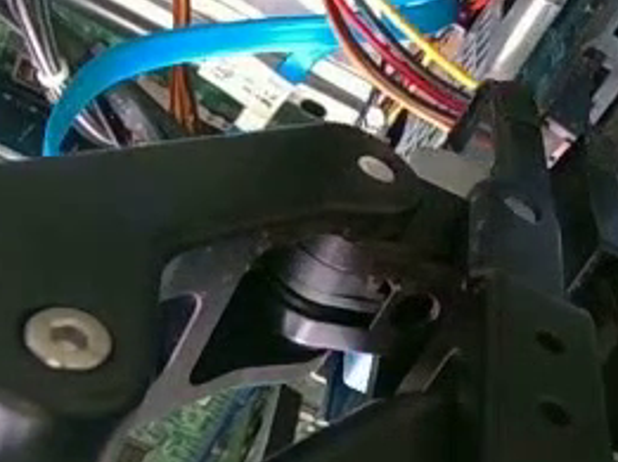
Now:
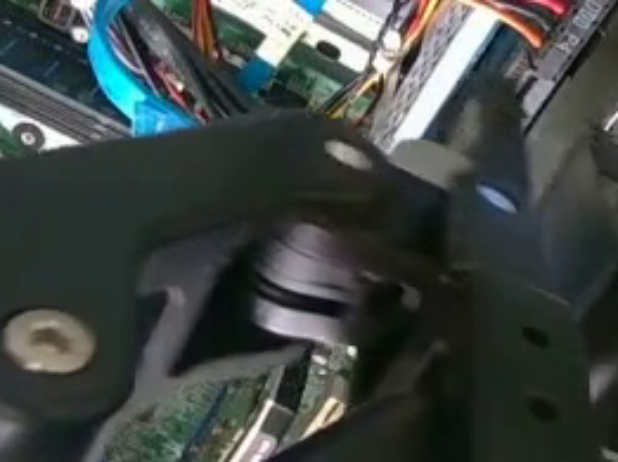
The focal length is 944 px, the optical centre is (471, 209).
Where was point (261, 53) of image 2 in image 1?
[241, 123]
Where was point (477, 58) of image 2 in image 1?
hidden
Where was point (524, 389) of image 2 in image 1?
on the gripper
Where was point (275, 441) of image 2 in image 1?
out of view
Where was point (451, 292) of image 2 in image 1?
on the gripper
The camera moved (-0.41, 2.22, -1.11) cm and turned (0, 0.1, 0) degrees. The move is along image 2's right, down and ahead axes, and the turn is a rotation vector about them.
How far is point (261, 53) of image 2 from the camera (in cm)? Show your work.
Same point in image 1: (241, 123)
Lens distortion: small
Without the rotation = (241, 123) rotated by (0, -0.1, 0) degrees = (239, 123)
Parallax in y = 123 − 53 = 70 px
Pixels from centre = 123 − 209 = -86 px
Depth = (focal length × move down − pixels from centre × move ahead) ÷ parallax = (944 × 2.22 − (-86) × (-1.11)) ÷ 70 = (2095.68 − 95.46) ÷ 70 = 2000.22 ÷ 70 = 28.6 cm
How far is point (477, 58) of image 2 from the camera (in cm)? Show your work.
Same point in image 1: hidden, so can't triangulate
Estimated depth ≈ 18.9 cm
